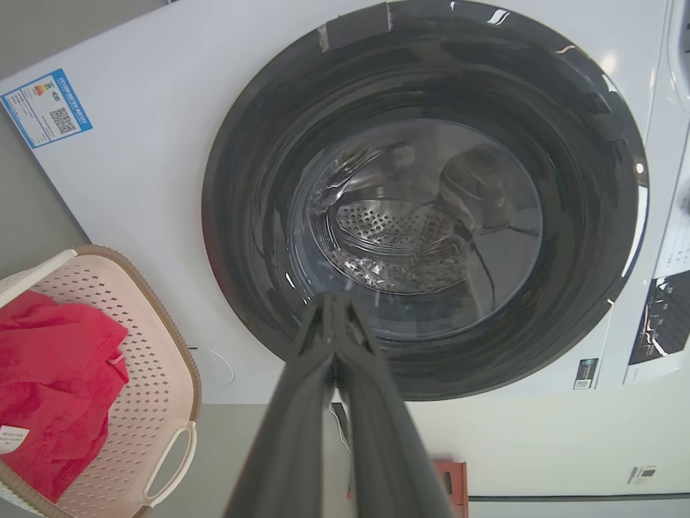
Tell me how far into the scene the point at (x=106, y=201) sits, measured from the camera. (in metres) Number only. 0.527
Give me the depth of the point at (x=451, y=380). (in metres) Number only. 0.519
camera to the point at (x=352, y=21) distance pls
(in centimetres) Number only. 36.6
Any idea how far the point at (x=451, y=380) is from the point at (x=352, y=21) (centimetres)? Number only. 47.5
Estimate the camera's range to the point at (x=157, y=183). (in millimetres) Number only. 497
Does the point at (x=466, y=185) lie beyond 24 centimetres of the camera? yes
